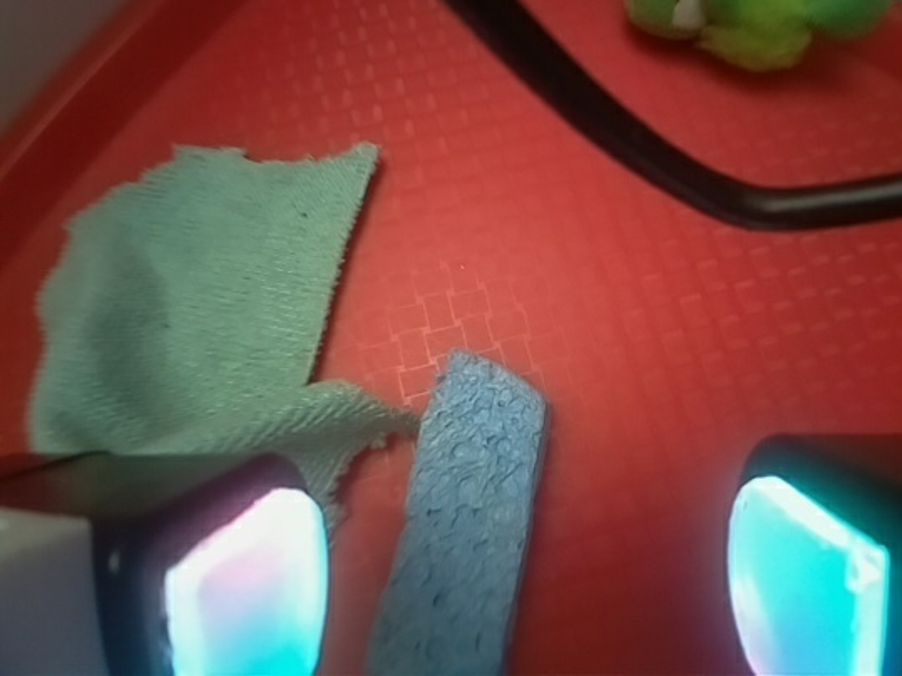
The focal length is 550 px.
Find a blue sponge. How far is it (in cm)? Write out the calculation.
Location: (444, 621)
Edges: (407, 511), (527, 535)
Apparent size = √((527 − 407)² + (535 − 511)²) = 122 px
Real size ≈ 2.5 cm
Distance = focal length × real size / apparent size = 550 × 2.5 / 122 = 11.3 cm
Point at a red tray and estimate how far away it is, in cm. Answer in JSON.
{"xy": [681, 337], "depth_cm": 14.7}
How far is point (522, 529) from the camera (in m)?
0.111
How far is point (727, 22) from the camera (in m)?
0.154
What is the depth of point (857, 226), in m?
0.158
